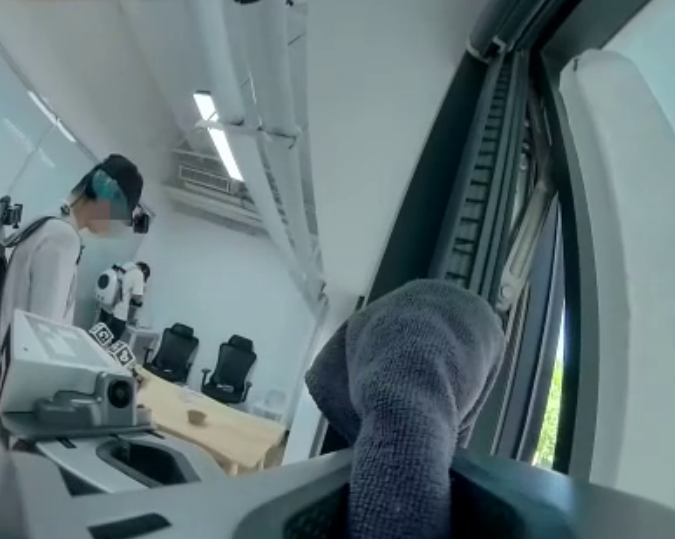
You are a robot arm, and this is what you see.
The spot at (199, 398) is it farther from camera than the spot at (656, 262)? True or false?
true

Tell me the distance from the camera to the spot at (518, 398). In m, please. Roughly is fine. Number only.
0.13

Range to the spot at (628, 109)? In m, please. Roughly is fine. Number only.
0.12

What's the camera depth reading for the spot at (271, 91)? In m, please. Roughly is fine. Number only.
0.81

How far away from the viewer does the spot at (405, 91) sit? In m, please. Roughly is fine. Number only.
0.43

distance from camera to the spot at (635, 347)? In m, please. Roughly is fine. Number only.
0.09

How far is it from the spot at (199, 398) over to the spot at (635, 347)? In m, please. Roughly is fine. Number only.
2.02

